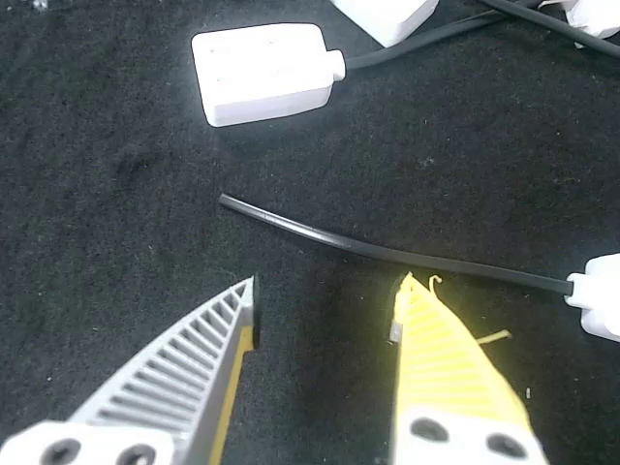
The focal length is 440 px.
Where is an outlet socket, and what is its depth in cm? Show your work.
Pixel: (264, 74)
Opposite edges: (199, 82), (343, 59)
Size in the image = √((343 - 199)² + (82 - 59)²) = 146 px
True size ≈ 5.5 cm
Depth = focal length · true size / size in the image = 440 · 5.5 / 146 = 16.6 cm
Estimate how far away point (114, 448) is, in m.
0.07
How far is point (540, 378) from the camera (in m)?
0.15
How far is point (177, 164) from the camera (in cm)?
17.0
